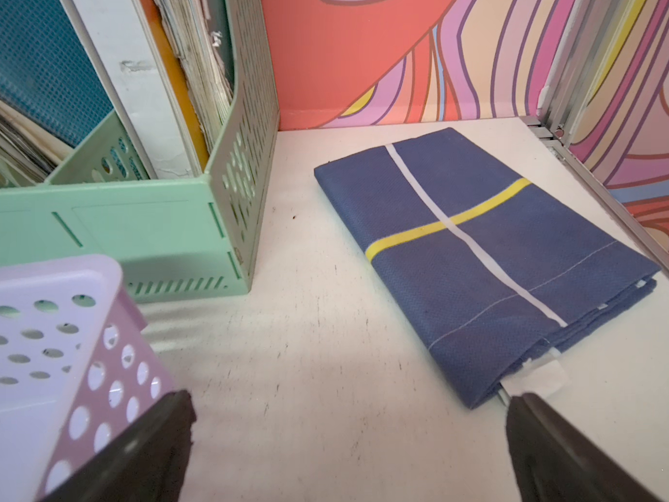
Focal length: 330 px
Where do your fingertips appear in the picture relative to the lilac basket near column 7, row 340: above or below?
Below
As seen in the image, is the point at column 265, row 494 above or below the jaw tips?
Below
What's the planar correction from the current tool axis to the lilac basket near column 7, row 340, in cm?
17.1 centimetres to the left, then 2.8 centimetres down
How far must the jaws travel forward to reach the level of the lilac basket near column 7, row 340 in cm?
Around 5.4 centimetres
